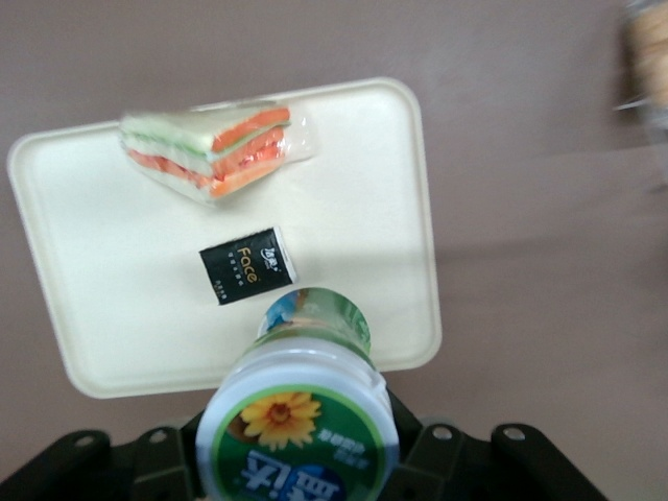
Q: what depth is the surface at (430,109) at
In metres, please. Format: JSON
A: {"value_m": 0.354}
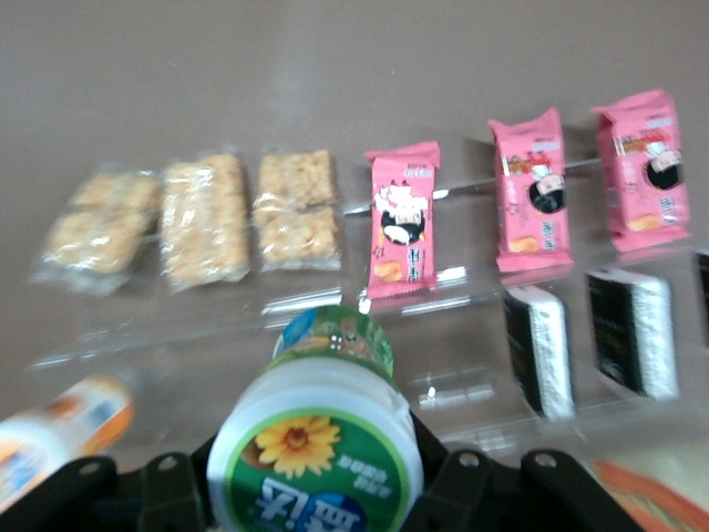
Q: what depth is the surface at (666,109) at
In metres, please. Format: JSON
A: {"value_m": 0.329}
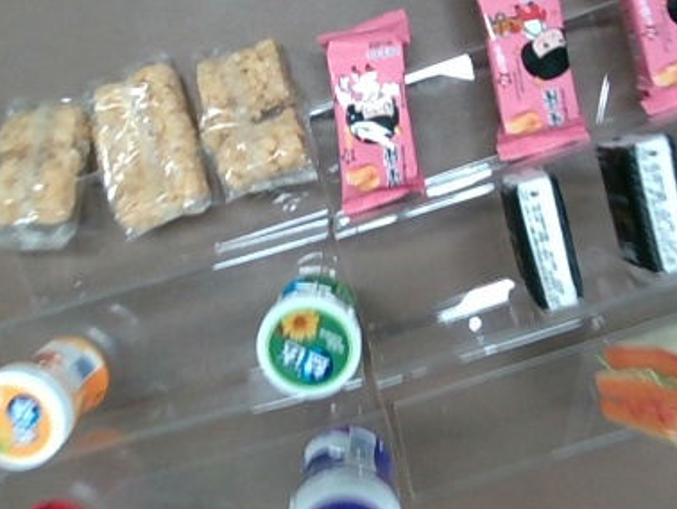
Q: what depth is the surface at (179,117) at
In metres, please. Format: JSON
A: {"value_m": 0.485}
